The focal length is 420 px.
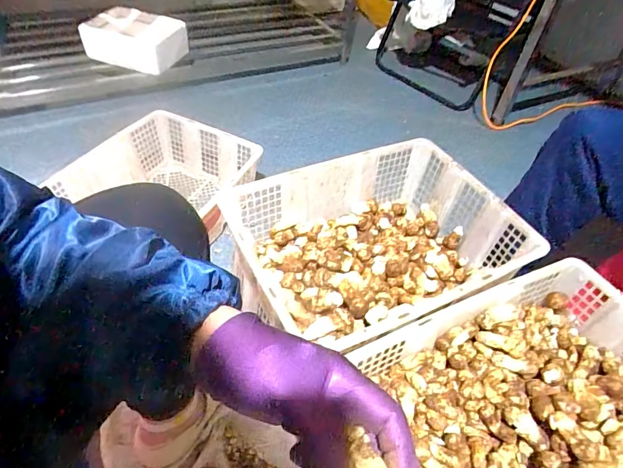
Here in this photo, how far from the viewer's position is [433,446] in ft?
1.641

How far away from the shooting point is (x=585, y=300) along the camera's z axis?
2.254 ft

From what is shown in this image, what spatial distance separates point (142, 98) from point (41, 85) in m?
0.434

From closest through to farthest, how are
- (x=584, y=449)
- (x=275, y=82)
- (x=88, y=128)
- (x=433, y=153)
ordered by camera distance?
(x=584, y=449), (x=433, y=153), (x=88, y=128), (x=275, y=82)

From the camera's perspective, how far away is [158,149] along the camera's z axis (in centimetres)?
123.5

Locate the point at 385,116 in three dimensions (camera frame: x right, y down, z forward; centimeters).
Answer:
(27.9, -43.9, 157.0)

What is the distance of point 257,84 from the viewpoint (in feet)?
5.442

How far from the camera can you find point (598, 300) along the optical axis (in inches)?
26.31

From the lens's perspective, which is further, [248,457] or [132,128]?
[132,128]

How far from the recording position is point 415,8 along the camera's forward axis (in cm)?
164.5

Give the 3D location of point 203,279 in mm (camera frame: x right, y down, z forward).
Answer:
(-75, 32, 290)

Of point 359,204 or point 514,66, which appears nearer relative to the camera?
point 359,204

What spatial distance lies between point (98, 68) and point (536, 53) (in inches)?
65.80

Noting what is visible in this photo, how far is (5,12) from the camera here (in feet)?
5.165

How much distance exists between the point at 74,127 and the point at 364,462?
163.8 cm

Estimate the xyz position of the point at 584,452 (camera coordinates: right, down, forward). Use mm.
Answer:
(313, 250, 478)

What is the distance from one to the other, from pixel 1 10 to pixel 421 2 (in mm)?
1579

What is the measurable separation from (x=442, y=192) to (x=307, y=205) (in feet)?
0.938

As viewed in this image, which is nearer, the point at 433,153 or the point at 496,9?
the point at 433,153

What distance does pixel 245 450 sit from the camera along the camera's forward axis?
73.8 cm

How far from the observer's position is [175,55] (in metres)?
1.626

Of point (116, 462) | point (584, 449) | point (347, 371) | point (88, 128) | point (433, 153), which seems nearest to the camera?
point (347, 371)

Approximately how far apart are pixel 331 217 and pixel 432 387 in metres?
0.422
